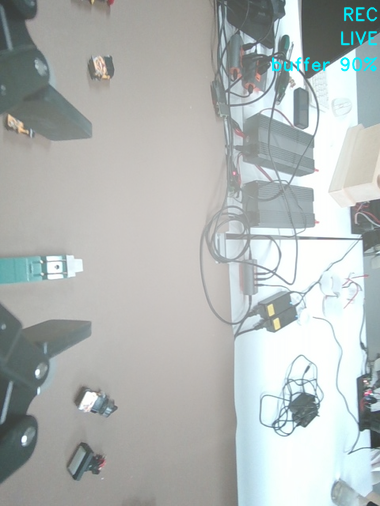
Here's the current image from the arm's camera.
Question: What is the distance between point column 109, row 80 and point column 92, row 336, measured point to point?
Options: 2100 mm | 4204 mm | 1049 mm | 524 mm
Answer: 524 mm

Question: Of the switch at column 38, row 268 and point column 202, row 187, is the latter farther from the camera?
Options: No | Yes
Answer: Yes

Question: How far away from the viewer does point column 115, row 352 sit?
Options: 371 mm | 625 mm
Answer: 625 mm

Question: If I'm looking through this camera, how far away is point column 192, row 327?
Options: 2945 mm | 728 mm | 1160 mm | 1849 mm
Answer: 728 mm

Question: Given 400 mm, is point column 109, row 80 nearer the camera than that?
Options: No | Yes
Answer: No

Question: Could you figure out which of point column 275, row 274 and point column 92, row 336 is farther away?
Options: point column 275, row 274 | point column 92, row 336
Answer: point column 275, row 274

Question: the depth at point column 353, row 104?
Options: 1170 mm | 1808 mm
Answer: 1170 mm

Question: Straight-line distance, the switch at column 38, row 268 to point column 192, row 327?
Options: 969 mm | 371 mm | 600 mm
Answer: 371 mm

